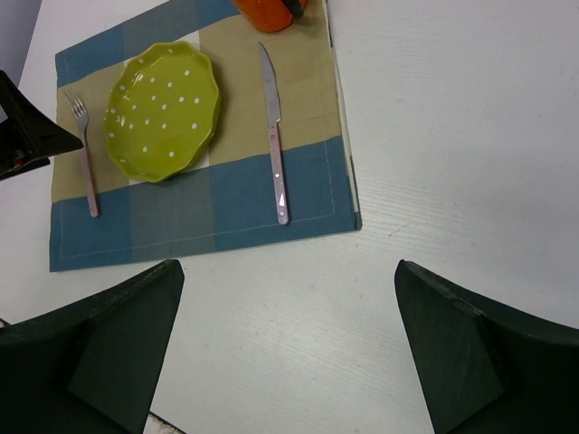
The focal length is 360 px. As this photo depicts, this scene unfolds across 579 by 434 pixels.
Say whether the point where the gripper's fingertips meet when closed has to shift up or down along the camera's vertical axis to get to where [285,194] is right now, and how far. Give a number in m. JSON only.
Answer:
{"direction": "up", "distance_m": 0.044}

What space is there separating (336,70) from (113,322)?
1.234ft

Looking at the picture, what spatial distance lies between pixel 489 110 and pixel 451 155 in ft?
0.17

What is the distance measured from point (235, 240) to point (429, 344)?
0.33 m

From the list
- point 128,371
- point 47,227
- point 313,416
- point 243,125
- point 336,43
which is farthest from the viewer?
point 47,227

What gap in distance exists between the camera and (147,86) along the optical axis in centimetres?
50.3

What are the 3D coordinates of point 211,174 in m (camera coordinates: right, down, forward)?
(-0.094, -0.051, 0.449)

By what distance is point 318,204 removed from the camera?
0.39 m

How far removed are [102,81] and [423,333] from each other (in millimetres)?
597

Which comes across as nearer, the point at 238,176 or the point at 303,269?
the point at 303,269

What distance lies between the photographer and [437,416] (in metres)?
0.11

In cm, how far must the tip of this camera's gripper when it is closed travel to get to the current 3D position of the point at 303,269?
24.2

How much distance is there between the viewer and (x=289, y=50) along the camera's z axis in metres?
0.43

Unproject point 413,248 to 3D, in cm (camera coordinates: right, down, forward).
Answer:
(12.4, 3.2, 34.6)

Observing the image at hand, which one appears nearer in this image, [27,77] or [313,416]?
[313,416]

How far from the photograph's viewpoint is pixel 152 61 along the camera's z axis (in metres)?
0.50

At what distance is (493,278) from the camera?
0.32m

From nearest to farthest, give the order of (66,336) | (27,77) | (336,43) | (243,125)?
1. (66,336)
2. (336,43)
3. (243,125)
4. (27,77)

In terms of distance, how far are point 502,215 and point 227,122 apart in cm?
32.1

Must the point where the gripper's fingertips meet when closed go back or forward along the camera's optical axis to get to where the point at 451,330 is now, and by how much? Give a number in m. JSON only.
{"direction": "back", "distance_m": 0.054}

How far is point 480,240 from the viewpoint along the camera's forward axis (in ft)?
1.07

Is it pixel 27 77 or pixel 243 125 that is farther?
pixel 27 77

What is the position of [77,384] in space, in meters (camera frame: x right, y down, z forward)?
(-0.046, 0.037, 0.077)

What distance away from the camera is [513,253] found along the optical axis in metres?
0.31

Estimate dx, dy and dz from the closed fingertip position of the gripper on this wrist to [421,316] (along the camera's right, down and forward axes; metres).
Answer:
(0.045, 0.012, -0.032)

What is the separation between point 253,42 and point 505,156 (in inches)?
12.49

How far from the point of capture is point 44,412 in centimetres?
6.8
